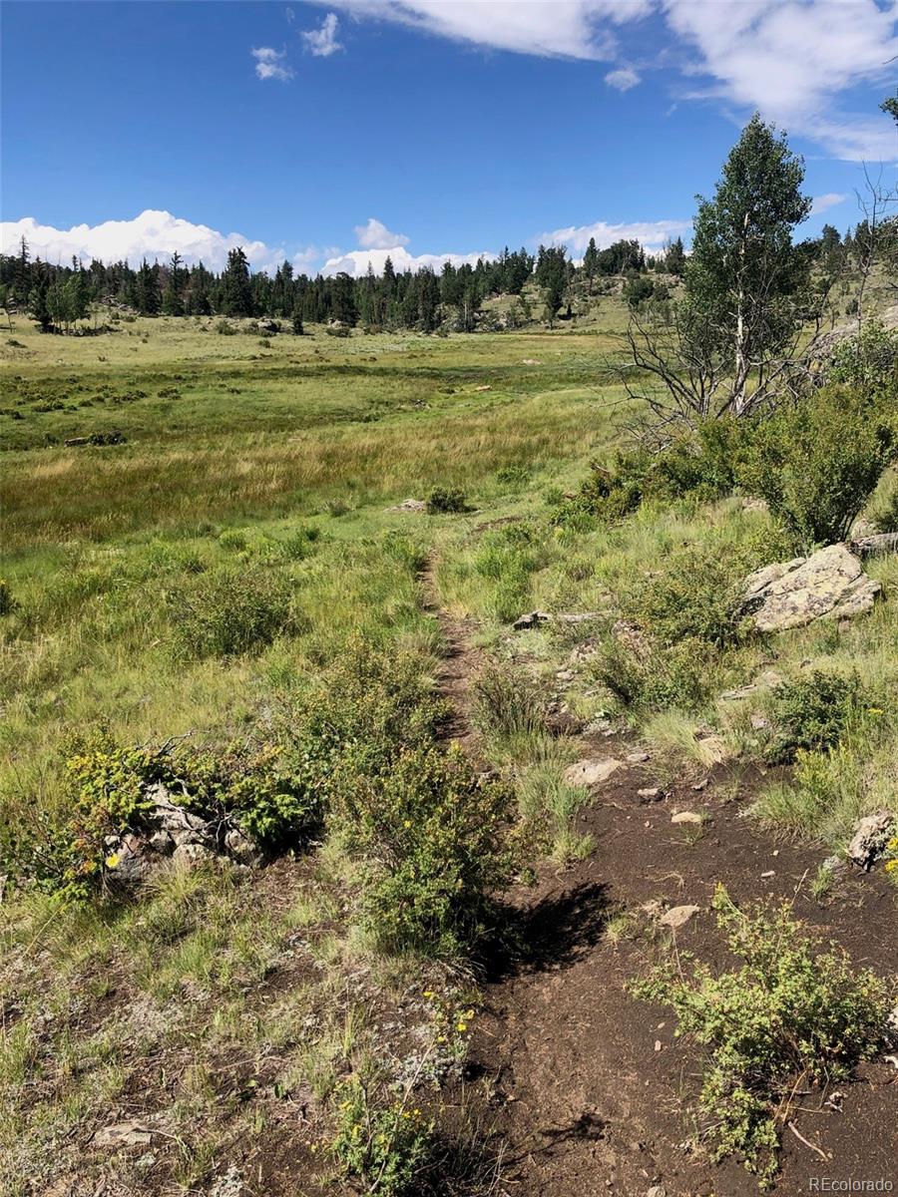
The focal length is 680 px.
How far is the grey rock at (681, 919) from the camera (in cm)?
370.7
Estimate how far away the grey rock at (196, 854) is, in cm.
473.4
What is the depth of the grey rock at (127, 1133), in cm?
293.2
